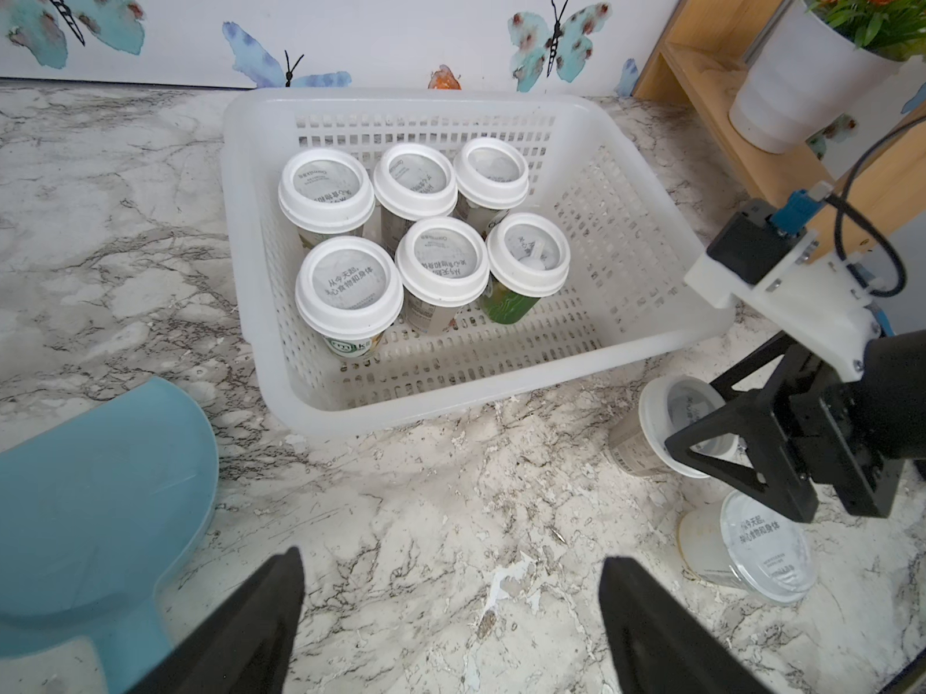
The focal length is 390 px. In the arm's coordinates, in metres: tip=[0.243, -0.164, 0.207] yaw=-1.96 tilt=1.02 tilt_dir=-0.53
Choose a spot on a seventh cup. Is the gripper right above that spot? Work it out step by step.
Seventh cup: pixel (671, 415)
Going straight down, the gripper lands at: (384, 591)
Error right in the image: about 0.189 m
Error up in the image: about 0.101 m
Image right, in the arm's axes = (cos(yaw), sin(yaw)) = (cos(-1.96), sin(-1.96)) = (-0.379, -0.925)
Image up, in the arm's axes = (-sin(yaw), cos(yaw)) = (0.925, -0.379)
Move = error right * image right + error up * image up = 0.189 * (-0.379, -0.925) + 0.101 * (0.925, -0.379) = (0.022, -0.213) m
Goal = tip + move = (0.243, -0.164) + (0.022, -0.213) = (0.265, -0.377) m
Length of the move = sqrt(0.022^2 + (-0.213)^2) = 0.214 m
Lined up (within 0.02 m)? 0.214 >= 0.02, so no
